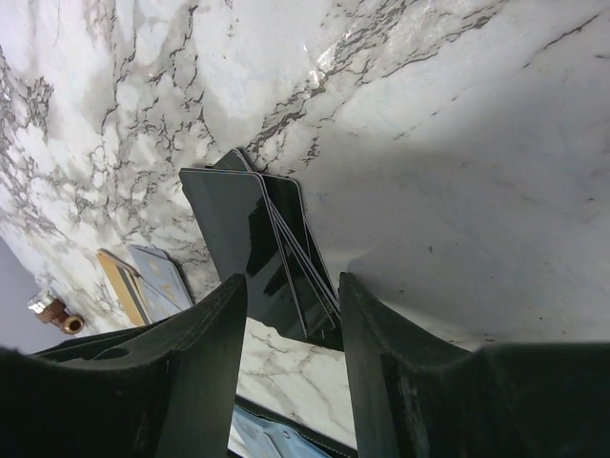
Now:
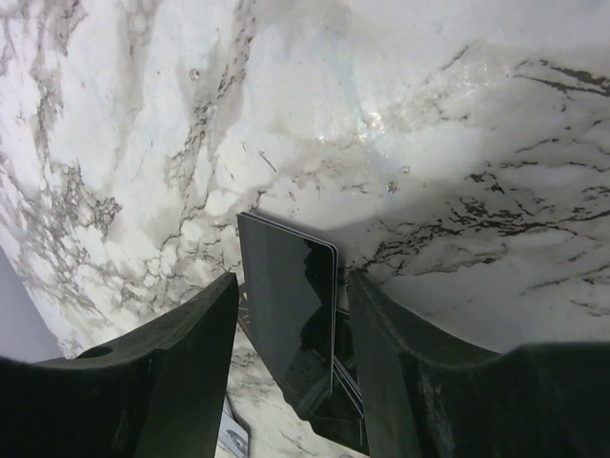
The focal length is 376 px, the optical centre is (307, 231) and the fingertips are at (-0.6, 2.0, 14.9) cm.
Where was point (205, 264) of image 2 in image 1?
[148, 139]
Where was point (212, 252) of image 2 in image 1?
[152, 119]
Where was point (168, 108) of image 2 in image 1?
out of view
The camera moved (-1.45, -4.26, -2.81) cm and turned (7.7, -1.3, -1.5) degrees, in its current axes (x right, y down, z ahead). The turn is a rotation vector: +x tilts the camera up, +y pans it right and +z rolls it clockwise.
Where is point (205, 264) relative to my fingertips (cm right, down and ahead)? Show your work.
In image 1: (148, 139)
Lens distortion: small
Corrected for the turn = (148, 139) rotated by (-7.7, 1.3, 1.5) degrees = (163, 188)
Shift in y = 188 - 264 = -76 px
Pixels from centre = 188 - 231 = -43 px
Depth = (focal length * move down - pixels from centre * move ahead) / shift = (376 * (-4.26) - (-43) * (-2.81)) / (-76) = (-1601.76 - 120.83) / (-76) = -1722.59 / (-76) = 22.7 cm
Right of the camera = (x - centre x) * depth / focal length = (205 - 307) * 22.7 / 376 = -6.2 cm
Down from the camera = (y - centre y) * depth / focal length = (264 - 231) * 22.7 / 376 = 2.0 cm
From the fingertips = (right, down, depth) - fingertips = (-6.2, 2.0, 22.7) - (-0.6, 2.0, 14.9) = (-5.6, 0.0, 7.8) cm
Between the fingers? no
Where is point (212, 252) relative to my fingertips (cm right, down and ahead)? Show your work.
In image 1: (152, 119)
Lens distortion: small
Corrected for the turn = (152, 119) rotated by (-7.7, 1.3, 1.5) degrees = (169, 169)
Shift in y = 169 - 252 = -83 px
Pixels from centre = 169 - 231 = -62 px
Depth = (focal length * move down - pixels from centre * move ahead) / shift = (376 * (-4.26) - (-62) * (-2.81)) / (-83) = (-1601.76 - 174.22) / (-83) = -1775.98 / (-83) = 21.4 cm
Right of the camera = (x - centre x) * depth / focal length = (212 - 307) * 21.4 / 376 = -5.4 cm
Down from the camera = (y - centre y) * depth / focal length = (252 - 231) * 21.4 / 376 = 1.2 cm
From the fingertips = (right, down, depth) - fingertips = (-5.4, 1.2, 21.4) - (-0.6, 2.0, 14.9) = (-4.8, -0.8, 6.5) cm
Between the fingers? no
